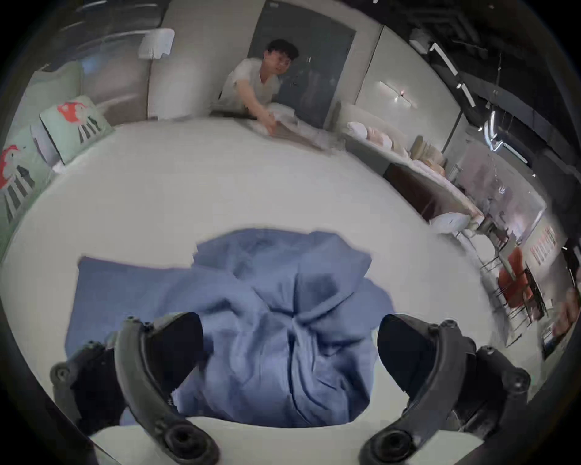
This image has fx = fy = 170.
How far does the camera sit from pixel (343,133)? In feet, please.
7.3 ft
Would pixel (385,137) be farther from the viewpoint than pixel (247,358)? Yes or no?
yes
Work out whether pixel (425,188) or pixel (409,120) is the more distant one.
pixel (409,120)
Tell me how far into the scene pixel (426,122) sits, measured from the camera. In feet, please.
9.0 ft
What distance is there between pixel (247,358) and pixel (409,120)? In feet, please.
14.7 ft
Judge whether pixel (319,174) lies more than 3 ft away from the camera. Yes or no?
no
